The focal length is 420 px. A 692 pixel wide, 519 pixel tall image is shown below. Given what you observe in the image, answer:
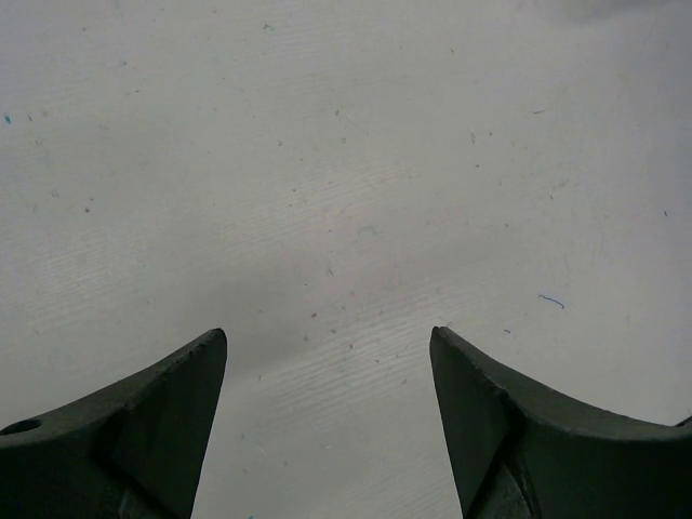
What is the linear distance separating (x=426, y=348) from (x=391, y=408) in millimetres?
45

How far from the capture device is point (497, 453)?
8.5 cm

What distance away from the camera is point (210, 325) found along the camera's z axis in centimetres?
25.1

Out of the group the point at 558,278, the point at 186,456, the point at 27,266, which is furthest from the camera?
the point at 558,278

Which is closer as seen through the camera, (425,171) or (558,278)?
(425,171)

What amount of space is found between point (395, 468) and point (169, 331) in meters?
0.17

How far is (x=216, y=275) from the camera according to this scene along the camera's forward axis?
253 mm

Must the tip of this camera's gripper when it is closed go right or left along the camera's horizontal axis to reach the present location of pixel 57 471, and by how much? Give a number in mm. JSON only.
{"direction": "left", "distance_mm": 35}

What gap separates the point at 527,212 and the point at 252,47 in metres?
0.22

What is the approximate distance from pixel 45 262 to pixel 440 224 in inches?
9.47

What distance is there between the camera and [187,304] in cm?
24.8

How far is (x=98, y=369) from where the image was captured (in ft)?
0.77

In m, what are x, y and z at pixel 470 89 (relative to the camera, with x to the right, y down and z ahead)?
(0.086, -0.126, 0.305)

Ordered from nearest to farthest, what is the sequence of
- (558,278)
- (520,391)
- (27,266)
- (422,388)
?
(520,391), (27,266), (422,388), (558,278)

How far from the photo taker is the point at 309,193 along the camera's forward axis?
27.0 cm

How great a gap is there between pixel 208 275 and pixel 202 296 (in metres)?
0.01

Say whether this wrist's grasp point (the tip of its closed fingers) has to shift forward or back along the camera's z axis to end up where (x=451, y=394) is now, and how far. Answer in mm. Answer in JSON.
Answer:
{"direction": "back", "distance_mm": 28}

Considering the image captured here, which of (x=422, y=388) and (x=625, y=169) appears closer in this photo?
(x=422, y=388)

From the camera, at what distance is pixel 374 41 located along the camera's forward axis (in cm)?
28.8

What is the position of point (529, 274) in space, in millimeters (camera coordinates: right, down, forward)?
(130, 8, 309)

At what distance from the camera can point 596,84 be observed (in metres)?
0.34

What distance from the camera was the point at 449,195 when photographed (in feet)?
0.97

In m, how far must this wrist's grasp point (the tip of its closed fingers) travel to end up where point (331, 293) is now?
0.12

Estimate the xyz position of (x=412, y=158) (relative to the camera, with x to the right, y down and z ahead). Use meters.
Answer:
(0.041, -0.072, 0.290)

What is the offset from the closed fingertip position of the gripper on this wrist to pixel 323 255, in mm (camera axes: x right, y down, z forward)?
(-11, -29, 123)

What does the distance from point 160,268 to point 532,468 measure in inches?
9.01

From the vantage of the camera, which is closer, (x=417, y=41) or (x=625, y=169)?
(x=417, y=41)
